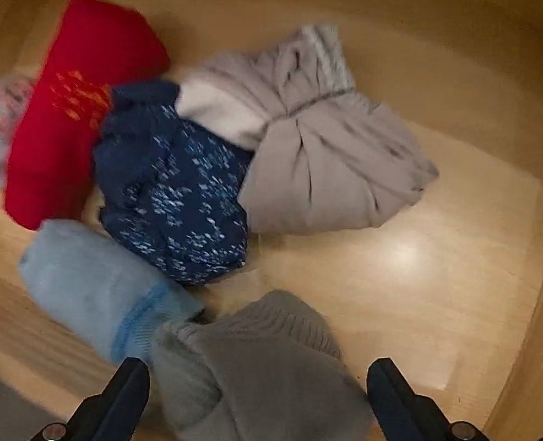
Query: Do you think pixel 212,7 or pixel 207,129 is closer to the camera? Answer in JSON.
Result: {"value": "pixel 207,129"}
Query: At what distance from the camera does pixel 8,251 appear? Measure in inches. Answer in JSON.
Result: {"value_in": 6.6}
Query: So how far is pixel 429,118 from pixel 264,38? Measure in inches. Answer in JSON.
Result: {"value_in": 3.3}
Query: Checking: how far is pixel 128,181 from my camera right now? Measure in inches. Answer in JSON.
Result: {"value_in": 4.7}
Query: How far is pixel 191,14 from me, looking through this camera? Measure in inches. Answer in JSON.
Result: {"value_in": 6.0}
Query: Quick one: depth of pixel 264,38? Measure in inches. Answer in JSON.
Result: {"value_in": 5.7}
